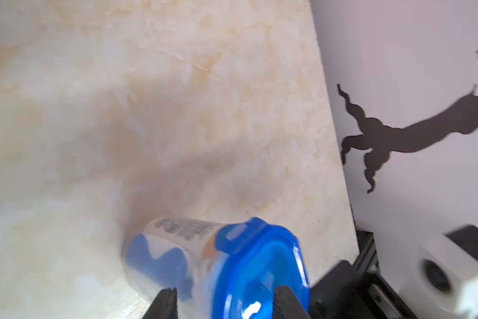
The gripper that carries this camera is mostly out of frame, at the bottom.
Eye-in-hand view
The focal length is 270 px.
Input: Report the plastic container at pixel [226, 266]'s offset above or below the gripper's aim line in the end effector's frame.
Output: 34mm down.
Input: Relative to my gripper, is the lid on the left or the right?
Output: Right.
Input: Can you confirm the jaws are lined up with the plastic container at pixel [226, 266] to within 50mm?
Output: Yes.
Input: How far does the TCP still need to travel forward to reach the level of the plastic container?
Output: 46mm.
